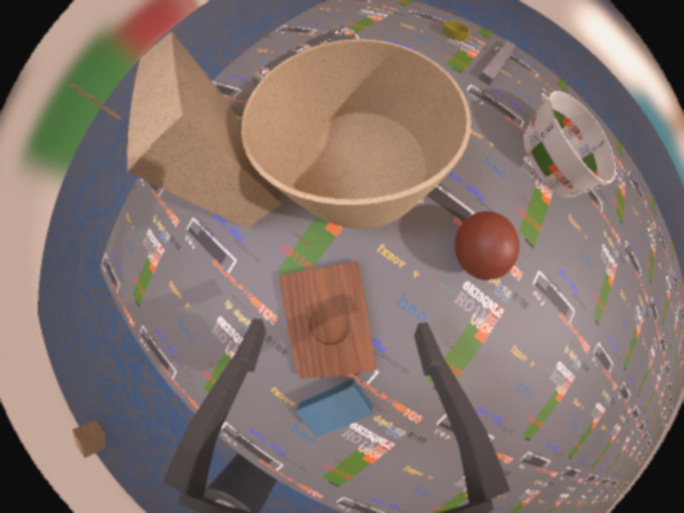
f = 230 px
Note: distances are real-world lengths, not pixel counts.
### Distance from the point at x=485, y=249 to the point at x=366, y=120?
171 millimeters

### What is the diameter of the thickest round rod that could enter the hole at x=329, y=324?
35 millimeters

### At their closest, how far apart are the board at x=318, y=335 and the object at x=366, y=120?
28 millimeters

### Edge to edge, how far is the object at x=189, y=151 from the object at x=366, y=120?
10 millimeters

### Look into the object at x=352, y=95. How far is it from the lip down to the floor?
89 millimeters

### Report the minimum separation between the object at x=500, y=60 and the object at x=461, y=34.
55 millimeters

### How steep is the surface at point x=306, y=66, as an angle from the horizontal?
86°

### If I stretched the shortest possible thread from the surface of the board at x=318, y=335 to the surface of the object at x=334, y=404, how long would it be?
7 millimeters

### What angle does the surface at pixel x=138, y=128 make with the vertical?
90°

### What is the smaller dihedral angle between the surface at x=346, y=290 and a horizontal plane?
0°

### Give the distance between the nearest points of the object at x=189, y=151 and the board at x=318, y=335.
61 millimeters

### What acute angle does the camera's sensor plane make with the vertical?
81°

